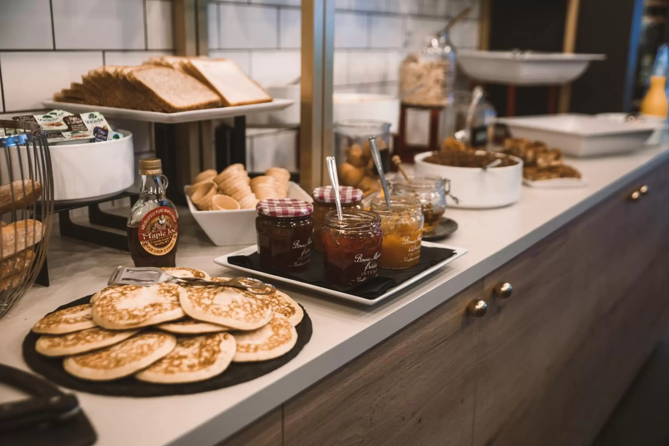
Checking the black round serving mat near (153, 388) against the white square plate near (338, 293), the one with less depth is the black round serving mat.
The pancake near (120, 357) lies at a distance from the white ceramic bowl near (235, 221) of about 0.44 metres.
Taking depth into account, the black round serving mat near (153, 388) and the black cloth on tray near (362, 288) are 0.32 metres apart.
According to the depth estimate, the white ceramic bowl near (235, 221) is 1.44 metres from the camera.
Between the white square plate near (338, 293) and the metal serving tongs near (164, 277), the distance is 0.21 metres.
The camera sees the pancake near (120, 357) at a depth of 1.03 metres.
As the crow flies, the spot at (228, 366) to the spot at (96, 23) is 0.79 metres.
